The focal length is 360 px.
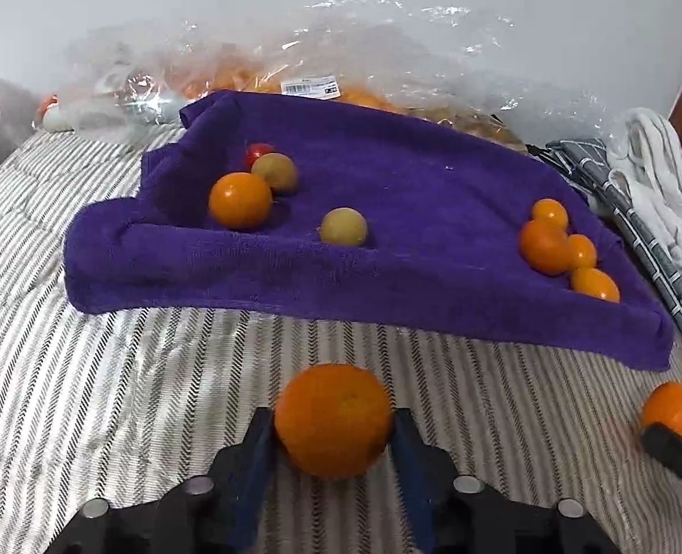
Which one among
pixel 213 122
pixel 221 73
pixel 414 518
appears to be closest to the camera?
pixel 414 518

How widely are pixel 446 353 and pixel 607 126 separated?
17.58 inches

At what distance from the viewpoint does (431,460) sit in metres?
0.083

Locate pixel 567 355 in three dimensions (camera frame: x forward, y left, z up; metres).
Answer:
(0.180, -0.137, -0.043)

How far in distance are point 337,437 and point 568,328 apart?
0.152 m

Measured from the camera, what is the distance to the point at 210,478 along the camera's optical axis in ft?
0.246

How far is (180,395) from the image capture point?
0.400 ft

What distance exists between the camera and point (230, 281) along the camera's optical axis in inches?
5.59

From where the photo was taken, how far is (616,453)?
0.444 ft

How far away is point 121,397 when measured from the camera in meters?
0.115

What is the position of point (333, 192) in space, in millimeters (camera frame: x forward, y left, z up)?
(232, 5, 56)

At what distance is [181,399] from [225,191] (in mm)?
103

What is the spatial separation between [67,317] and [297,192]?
0.154 metres

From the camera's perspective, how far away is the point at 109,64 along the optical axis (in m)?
0.263

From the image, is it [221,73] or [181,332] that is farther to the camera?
[221,73]

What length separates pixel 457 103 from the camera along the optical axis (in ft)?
1.153

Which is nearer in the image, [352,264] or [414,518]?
[414,518]

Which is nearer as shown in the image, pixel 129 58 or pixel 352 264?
pixel 352 264

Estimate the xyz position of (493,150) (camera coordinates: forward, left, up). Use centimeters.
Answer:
(30.8, -14.6, 12.6)

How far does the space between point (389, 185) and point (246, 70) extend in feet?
0.691

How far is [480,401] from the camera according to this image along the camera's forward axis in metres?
0.147

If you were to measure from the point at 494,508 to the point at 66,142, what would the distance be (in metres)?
0.402

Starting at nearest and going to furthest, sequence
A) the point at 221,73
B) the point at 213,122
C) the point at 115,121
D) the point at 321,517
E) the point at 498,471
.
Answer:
the point at 321,517 < the point at 498,471 < the point at 213,122 < the point at 115,121 < the point at 221,73
